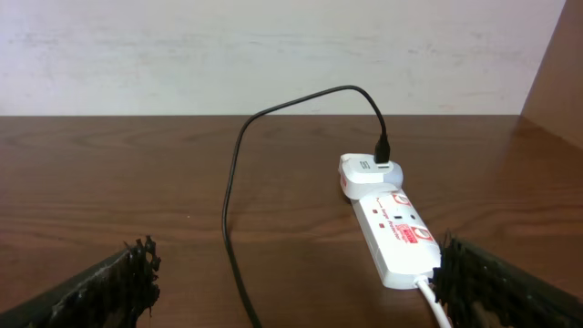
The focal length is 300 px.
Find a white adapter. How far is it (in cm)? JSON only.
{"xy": [404, 247], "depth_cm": 28.3}
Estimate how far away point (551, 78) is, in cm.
57.6
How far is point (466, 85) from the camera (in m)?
0.617
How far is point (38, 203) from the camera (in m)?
0.369
